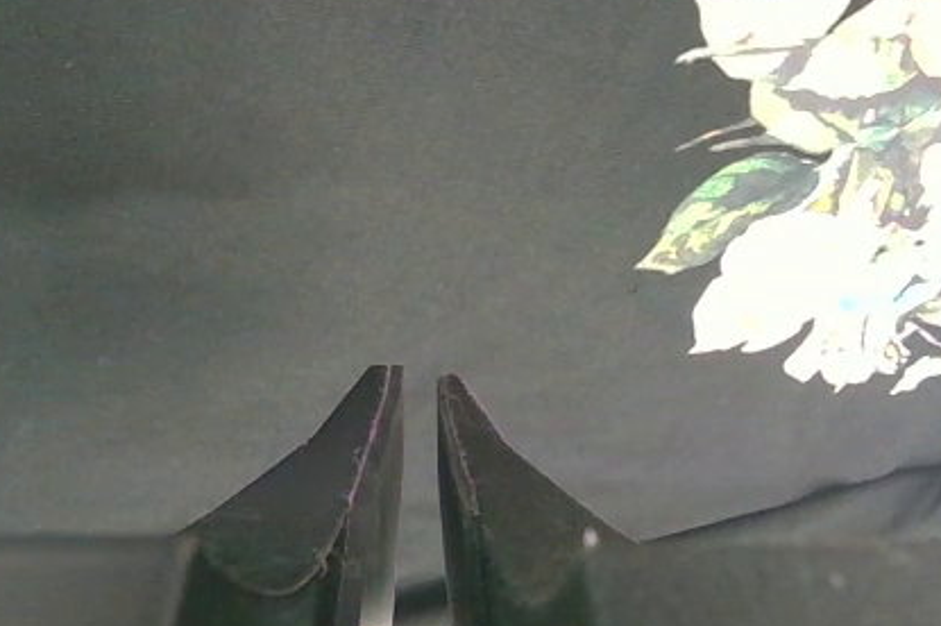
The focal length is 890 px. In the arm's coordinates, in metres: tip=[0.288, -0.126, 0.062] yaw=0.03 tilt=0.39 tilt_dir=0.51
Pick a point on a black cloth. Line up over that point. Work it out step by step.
Black cloth: at (175, 80)
Going straight down, the gripper lands at: (341, 236)
Gap right in the image ≈ -0.027 m
Gap up in the image ≈ 0.040 m
Image right, in the arm's axes = (cos(yaw), sin(yaw)) = (cos(0.03), sin(0.03)) = (1.000, 0.030)
Image up, in the arm's axes = (-sin(yaw), cos(yaw)) = (-0.030, 1.000)
Move = gap right * image right + gap up * image up = -0.027 * (1.000, 0.030) + 0.040 * (-0.030, 1.000) = (-0.028, 0.039) m
New position = tip + move = (0.288, -0.126) + (-0.028, 0.039) = (0.260, -0.087) m
Distance to move = sqrt((-0.028)^2 + 0.039^2) = 0.048 m
Already lined up (within 0.02 m)? 0.048 >= 0.02, so no
